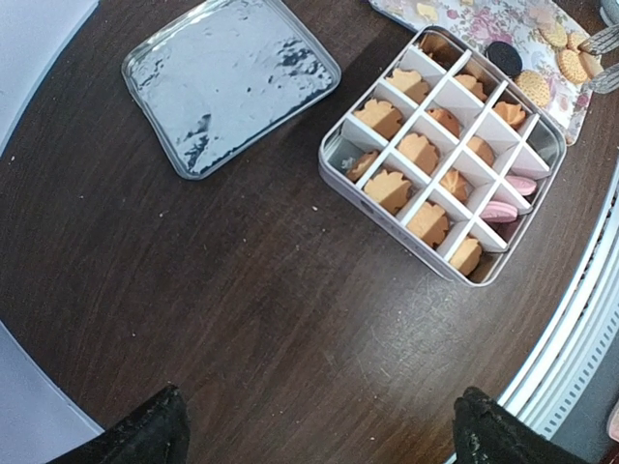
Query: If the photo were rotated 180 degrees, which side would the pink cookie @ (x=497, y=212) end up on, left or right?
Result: left
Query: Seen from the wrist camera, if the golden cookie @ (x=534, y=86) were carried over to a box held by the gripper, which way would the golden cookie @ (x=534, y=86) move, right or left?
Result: left
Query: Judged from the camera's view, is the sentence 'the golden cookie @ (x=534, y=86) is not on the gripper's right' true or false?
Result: false
